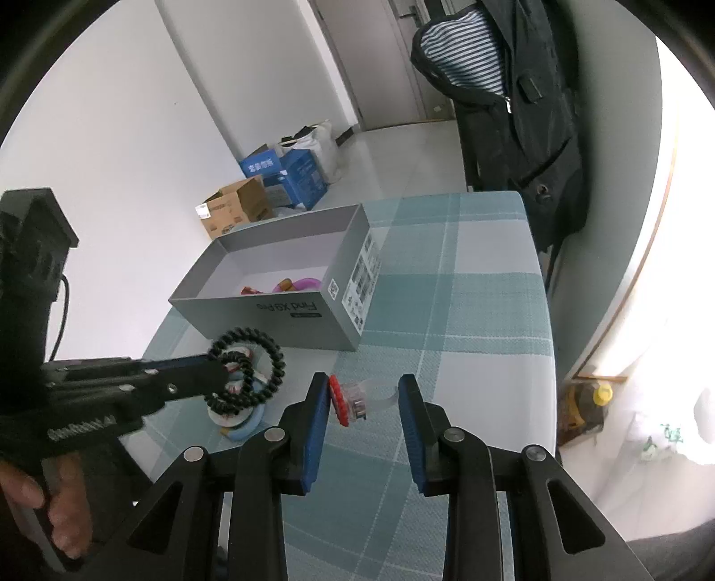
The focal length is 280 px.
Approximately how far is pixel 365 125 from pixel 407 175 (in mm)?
1298

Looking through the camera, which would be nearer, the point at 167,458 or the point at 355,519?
the point at 355,519

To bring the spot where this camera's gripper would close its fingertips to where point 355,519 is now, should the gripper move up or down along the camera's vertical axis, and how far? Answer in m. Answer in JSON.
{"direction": "down", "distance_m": 0.079}

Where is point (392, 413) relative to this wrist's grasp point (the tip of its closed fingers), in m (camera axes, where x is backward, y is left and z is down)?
(-0.028, -0.015, 0.025)

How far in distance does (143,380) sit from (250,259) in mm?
221

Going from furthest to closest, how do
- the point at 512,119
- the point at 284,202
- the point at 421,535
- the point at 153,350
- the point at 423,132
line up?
the point at 423,132
the point at 284,202
the point at 153,350
the point at 512,119
the point at 421,535

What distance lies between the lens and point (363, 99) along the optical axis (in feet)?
6.197

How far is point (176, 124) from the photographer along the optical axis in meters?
0.768

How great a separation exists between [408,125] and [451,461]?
2.491 meters

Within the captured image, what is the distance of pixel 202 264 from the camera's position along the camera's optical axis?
0.257 m

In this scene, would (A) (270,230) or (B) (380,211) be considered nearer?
(A) (270,230)

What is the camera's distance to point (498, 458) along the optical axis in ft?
0.219

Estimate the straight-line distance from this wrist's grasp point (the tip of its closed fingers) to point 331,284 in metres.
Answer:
0.065

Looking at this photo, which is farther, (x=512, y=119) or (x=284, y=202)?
(x=284, y=202)

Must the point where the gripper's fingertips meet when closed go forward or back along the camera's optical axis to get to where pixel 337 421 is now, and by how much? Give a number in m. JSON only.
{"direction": "forward", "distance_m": 0.035}

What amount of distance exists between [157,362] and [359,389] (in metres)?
0.120

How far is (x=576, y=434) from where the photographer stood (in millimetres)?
326

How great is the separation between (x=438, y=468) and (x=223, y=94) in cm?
163.2

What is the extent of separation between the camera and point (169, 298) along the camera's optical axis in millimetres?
218

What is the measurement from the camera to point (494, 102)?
0.242 metres

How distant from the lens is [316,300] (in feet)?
0.515

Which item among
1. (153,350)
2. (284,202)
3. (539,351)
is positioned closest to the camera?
(539,351)

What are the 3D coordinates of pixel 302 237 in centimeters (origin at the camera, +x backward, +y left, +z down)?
(-24.8, 5.9, -6.9)

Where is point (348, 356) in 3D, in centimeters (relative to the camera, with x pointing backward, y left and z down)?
(-19.5, 1.2, 3.3)

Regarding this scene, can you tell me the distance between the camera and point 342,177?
58.92 inches

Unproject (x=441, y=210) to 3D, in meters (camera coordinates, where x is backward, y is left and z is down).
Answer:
(-0.276, -0.083, -0.107)

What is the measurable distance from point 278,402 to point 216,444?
0.220ft
